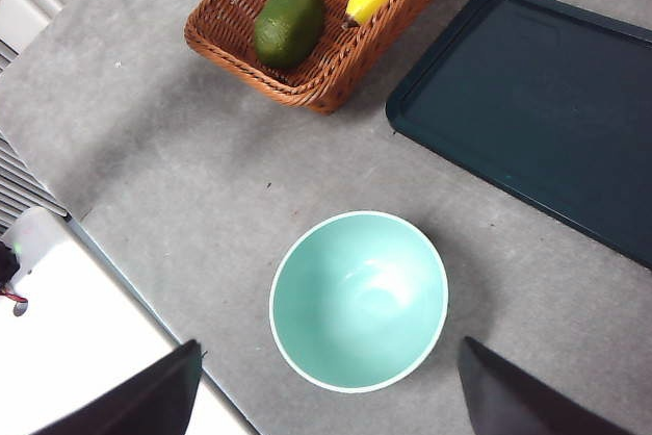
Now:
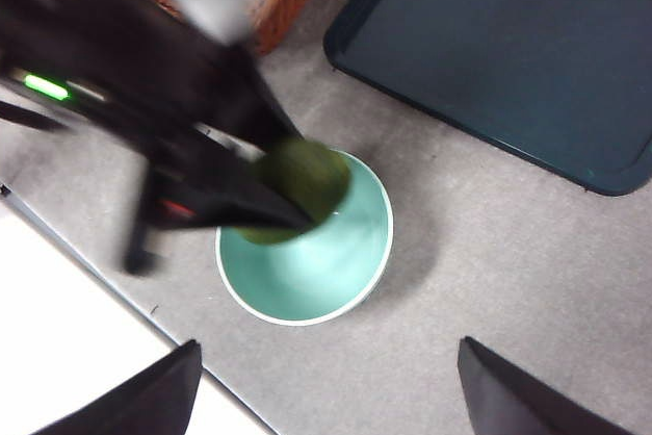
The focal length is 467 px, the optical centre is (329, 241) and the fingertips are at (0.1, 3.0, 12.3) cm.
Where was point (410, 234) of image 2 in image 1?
[463, 303]
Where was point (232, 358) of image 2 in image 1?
[275, 413]
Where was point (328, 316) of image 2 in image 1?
[375, 387]
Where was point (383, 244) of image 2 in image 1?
[436, 314]
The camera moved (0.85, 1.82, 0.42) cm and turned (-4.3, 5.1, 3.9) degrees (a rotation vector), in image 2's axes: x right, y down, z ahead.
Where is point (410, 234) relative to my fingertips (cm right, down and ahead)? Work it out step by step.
Same point in image 1: (463, 303)
Lens distortion: small
Without the rotation = (463, 303) rotated by (4.3, -5.1, -3.9) degrees = (421, 259)
Parallax in y = 259 − 234 = 25 px
Pixels from centre = 259 − 241 = 18 px
Depth = (focal length × move down − pixels from centre × move ahead) / parallax = (467 × 1.82 − 18 × 0.42) / 25 = (849.94 − 7.56) / 25 = 842.38 / 25 = 33.7 cm
Right of the camera = (x − centre x) × depth / focal length = (410 − 329) × 33.7 / 467 = 5.8 cm
Down from the camera = (y − centre y) × depth / focal length = (234 − 241) × 33.7 / 467 = -0.5 cm
From the fingertips = (right, down, depth) − fingertips = (5.8, -0.5, 33.7) − (0.1, 3.0, 12.3) = (5.7, -3.5, 21.4) cm
Between the fingers? no
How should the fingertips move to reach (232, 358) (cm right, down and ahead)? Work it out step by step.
Same point in image 1: (275, 413)
Lens distortion: small
Without the rotation = (275, 413) rotated by (4.3, -5.1, -3.9) degrees = (245, 381)
Parallax in y = 381 − 358 = 23 px
Pixels from centre = 381 − 241 = 140 px
Depth = (focal length × move down − pixels from centre × move ahead) / parallax = (467 × 1.82 − 140 × 0.42) / 23 = (849.94 − 58.8) / 23 = 791.14 / 23 = 34.4 cm
Right of the camera = (x − centre x) × depth / focal length = (232 − 329) × 34.4 / 467 = -7.1 cm
Down from the camera = (y − centre y) × depth / focal length = (358 − 241) × 34.4 / 467 = 8.6 cm
From the fingertips = (right, down, depth) − fingertips = (-7.1, 8.6, 34.4) − (0.1, 3.0, 12.3) = (-7.2, 5.6, 22.1) cm
Between the fingers? no
